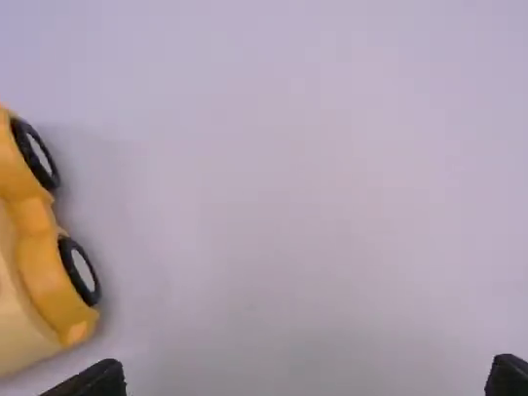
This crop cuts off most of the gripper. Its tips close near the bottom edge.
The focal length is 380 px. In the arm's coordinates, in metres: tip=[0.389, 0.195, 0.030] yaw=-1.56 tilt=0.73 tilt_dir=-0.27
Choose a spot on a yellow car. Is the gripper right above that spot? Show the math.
Yellow car: pixel (46, 282)
Where the gripper would land: (269, 361)
Offset right in the picture ≈ -0.077 m
Offset up in the picture ≈ 0.027 m
Picture right, in the arm's axes = (cos(yaw), sin(yaw)) = (cos(-1.56), sin(-1.56)) = (0.011, -1.000)
Picture up, in the arm's axes = (-sin(yaw), cos(yaw)) = (1.000, 0.011)
Move = offset right · picture right + offset up · picture up = -0.077 · (0.011, -1.000) + 0.027 · (1.000, 0.011) = (0.026, 0.077) m
New position = tip + move = (0.389, 0.195) + (0.026, 0.077) = (0.415, 0.272) m
Distance to move = √(0.026² + 0.077²) = 0.081 m
Lined up (within 0.02 m)? 0.081 ≥ 0.02, so no
